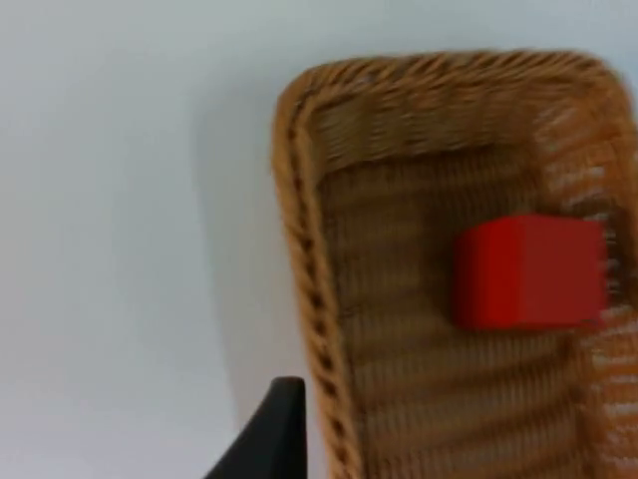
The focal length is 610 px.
Q1. Need the farther of the basket seen at (449, 299) and the cube seen at (528, 271) from the camera.
A1. The basket.

Q2. How far is point (402, 415) from where the picture was taken (centimetres)?
A2. 29.6 cm.

Q3. Point (305, 153) vs point (507, 336): is the first one farther from the camera? Return a boolean.
A3. False

